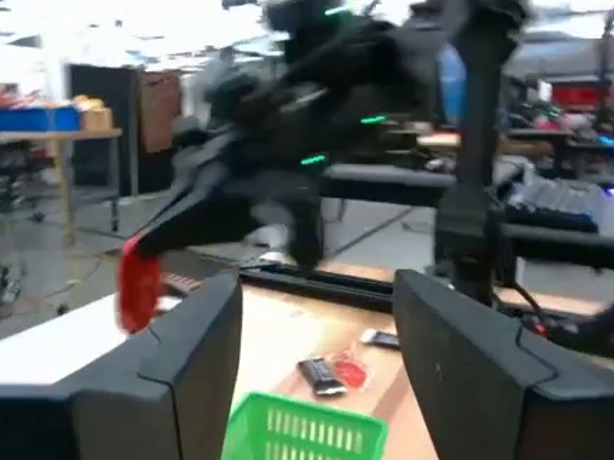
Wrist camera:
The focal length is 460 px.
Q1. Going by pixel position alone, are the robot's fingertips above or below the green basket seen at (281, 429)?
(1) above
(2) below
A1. 1

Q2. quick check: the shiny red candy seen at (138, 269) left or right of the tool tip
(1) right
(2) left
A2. 2

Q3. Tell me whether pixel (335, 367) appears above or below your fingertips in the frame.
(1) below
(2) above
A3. 1

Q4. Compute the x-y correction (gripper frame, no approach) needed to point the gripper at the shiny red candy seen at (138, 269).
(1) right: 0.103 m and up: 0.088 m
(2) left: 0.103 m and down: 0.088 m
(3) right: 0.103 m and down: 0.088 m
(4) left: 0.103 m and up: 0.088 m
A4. 2

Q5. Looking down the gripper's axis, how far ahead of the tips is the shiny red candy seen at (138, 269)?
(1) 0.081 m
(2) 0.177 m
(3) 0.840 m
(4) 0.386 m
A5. 2

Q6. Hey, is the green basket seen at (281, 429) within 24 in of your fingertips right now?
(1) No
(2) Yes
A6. 2

